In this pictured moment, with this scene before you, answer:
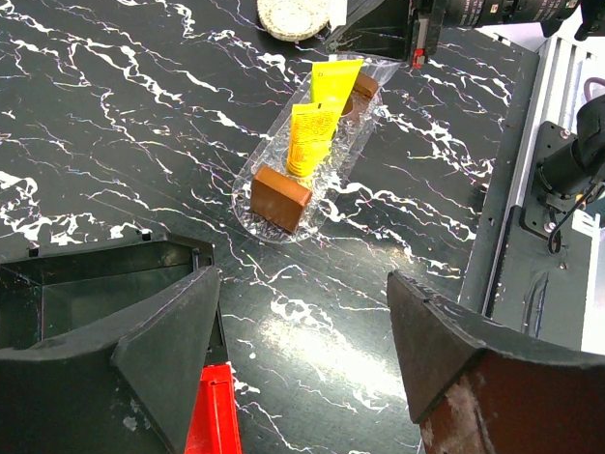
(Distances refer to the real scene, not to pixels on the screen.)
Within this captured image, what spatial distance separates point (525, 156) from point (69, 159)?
1.980 ft

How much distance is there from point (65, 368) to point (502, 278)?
1.661 feet

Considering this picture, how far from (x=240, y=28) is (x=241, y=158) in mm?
217

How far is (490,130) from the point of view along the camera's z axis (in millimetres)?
559

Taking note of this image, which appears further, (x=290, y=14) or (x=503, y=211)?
(x=290, y=14)

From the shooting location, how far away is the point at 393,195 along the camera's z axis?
0.488 metres

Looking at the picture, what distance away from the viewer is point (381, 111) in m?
0.535

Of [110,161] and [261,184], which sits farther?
[110,161]

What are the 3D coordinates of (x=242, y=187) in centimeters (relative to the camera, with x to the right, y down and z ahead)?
(-7.2, -4.7, 45.2)

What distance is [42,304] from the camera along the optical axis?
36.6 cm

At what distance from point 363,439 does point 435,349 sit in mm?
338

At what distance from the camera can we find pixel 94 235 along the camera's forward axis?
0.403 metres

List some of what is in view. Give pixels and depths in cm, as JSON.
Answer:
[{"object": "tabletop", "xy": [111, 110], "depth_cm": 46.0}, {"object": "black bin", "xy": [82, 284], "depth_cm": 38.1}, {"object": "red bin", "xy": [216, 413], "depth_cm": 32.1}]

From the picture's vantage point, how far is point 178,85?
1.608 ft

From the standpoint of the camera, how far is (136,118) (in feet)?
1.516

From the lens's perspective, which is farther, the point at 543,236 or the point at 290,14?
the point at 290,14

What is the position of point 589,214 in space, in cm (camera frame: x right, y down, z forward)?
(41.4, -1.7, 53.5)

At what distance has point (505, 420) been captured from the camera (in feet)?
0.207
